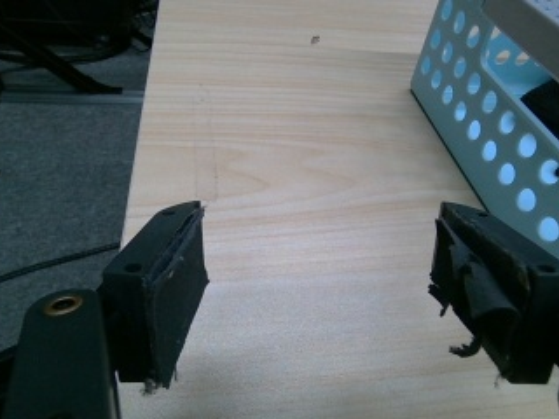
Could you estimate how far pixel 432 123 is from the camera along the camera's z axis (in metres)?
0.223

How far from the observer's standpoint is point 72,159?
1.073 m

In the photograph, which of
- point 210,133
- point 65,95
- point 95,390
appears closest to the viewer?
point 95,390

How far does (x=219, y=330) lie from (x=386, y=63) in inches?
8.73

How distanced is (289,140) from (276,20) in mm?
145

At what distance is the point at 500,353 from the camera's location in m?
0.072

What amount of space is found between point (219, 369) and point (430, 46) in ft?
0.655

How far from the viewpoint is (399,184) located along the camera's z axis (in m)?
0.186

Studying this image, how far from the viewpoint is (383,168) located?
193mm

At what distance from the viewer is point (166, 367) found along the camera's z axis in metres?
0.075

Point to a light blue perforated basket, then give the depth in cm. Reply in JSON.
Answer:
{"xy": [530, 164], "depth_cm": 14.8}

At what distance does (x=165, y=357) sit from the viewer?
74 mm

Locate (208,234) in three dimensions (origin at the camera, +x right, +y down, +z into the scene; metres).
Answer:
(-0.029, 0.010, 0.155)

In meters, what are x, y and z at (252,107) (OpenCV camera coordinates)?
(-0.015, -0.058, 0.215)

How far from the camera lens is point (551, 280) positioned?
0.212 feet

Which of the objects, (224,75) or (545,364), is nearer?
(545,364)

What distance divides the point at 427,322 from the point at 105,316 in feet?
0.371

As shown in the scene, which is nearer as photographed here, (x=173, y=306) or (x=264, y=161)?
(x=173, y=306)
